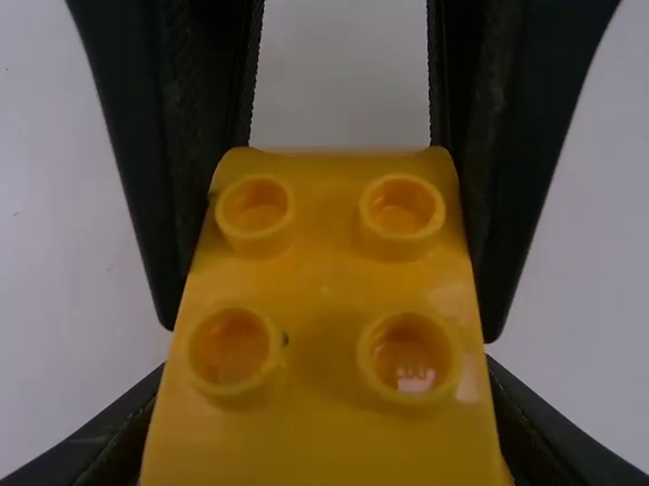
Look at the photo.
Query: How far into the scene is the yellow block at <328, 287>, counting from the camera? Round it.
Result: 2 inches
